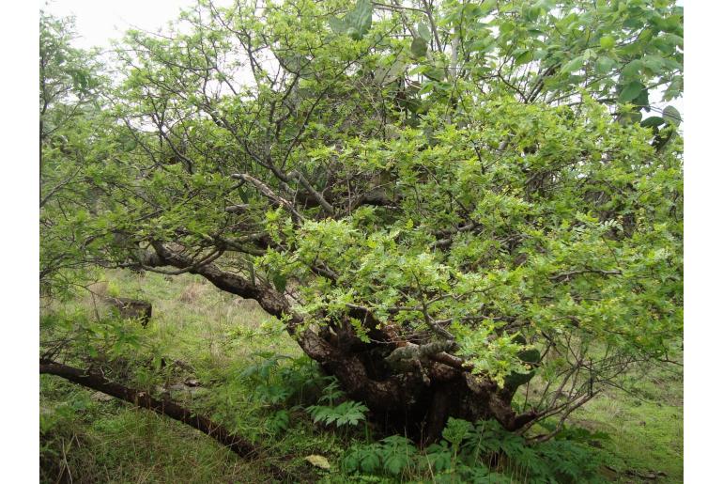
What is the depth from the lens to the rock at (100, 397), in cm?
464.8
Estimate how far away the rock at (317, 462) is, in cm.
378.3
